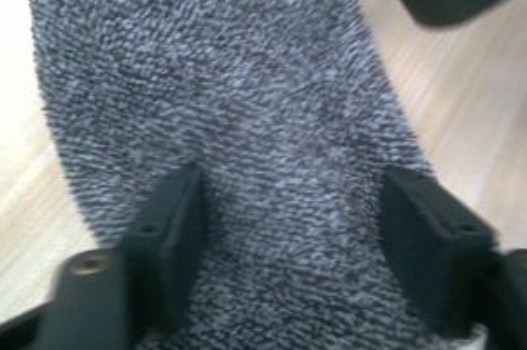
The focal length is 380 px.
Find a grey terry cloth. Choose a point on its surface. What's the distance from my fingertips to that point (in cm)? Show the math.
Where the fingertips would meet: at (288, 196), depth ~ 11.4 cm
Grey terry cloth: at (210, 67), depth ~ 10.0 cm
Forward = object depth - fingertip depth = 10.0 - 11.4 = -1.4 cm
Right of the fingertips ~ -2.1 cm
Down from the fingertips ~ -3.5 cm
Straight-line distance = sqrt(forward**2 + right**2 + down**2) = sqrt((-1.4)**2 + (-2.1)**2 + (-3.5)**2) = 4.3 cm
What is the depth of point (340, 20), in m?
0.11
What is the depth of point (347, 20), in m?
0.11
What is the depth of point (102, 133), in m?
0.09
